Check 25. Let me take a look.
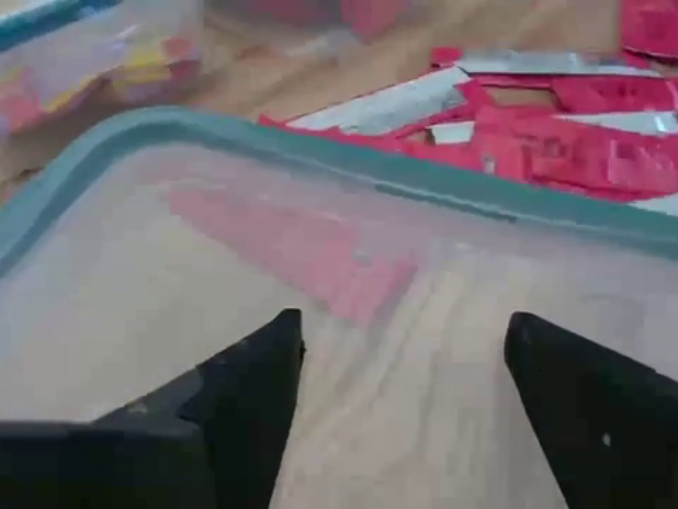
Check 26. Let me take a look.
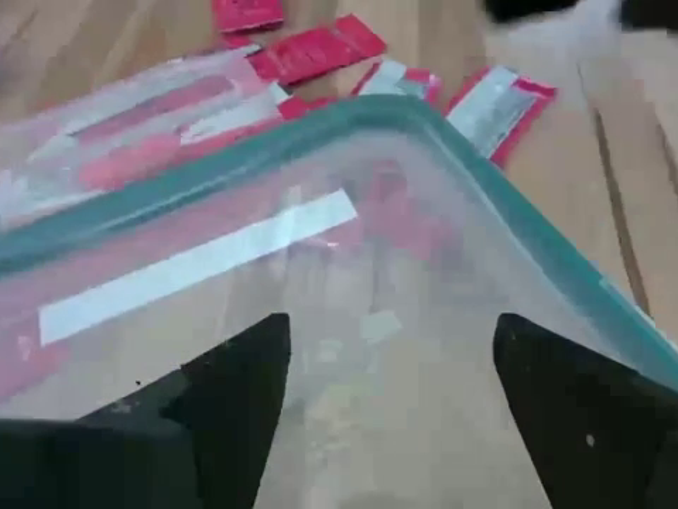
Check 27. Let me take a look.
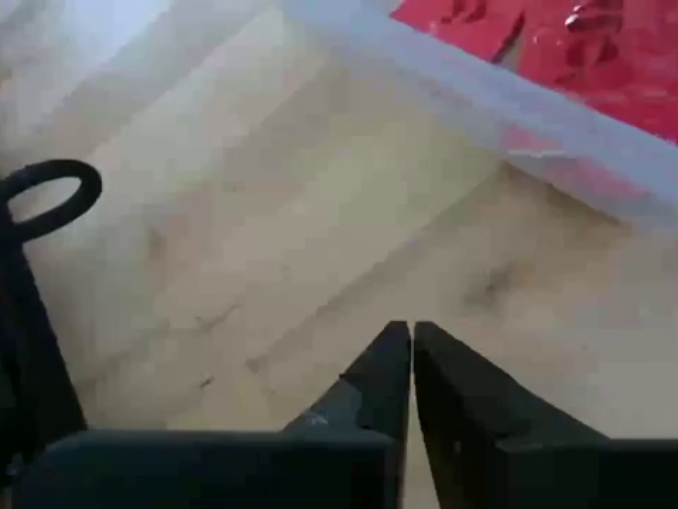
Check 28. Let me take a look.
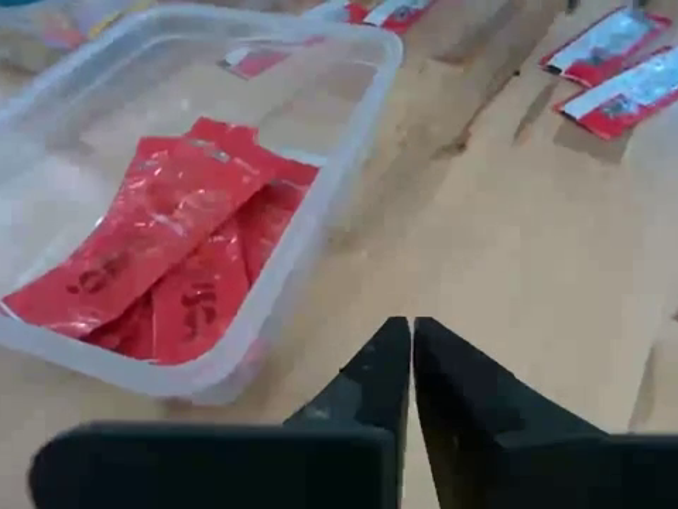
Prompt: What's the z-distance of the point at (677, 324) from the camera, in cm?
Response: 22.5

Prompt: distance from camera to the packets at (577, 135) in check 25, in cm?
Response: 20.5

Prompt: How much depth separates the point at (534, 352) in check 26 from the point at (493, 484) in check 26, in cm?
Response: 5.9

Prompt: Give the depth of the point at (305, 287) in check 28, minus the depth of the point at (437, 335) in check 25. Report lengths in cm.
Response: 9.2

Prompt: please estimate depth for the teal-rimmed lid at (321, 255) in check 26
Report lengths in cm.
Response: 20.0

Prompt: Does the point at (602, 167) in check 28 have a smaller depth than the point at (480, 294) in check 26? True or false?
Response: false

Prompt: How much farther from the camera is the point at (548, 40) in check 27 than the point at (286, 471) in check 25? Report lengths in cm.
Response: 2.3

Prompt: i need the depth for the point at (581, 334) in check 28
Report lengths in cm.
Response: 22.5

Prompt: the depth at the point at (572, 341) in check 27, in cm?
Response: 14.1

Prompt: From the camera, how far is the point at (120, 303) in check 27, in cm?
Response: 19.7

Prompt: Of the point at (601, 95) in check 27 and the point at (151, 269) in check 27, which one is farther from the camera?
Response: point at (151, 269) in check 27

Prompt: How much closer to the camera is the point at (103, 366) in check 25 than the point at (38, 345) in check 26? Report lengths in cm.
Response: 3.3

